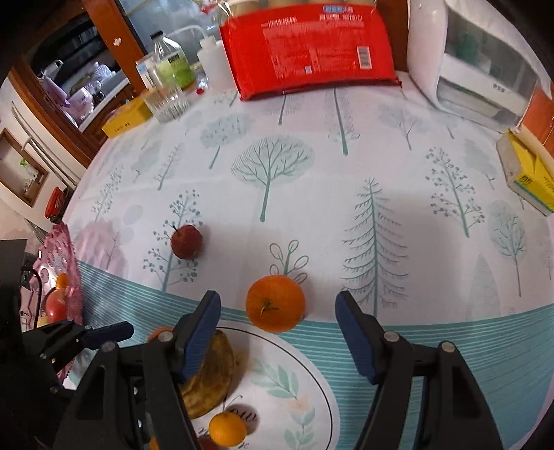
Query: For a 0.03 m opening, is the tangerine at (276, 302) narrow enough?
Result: No.
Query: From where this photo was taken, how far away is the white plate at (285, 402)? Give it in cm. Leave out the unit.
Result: 13.8
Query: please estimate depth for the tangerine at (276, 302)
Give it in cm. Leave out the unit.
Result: 13.9
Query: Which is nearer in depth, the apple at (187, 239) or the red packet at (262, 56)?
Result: apple
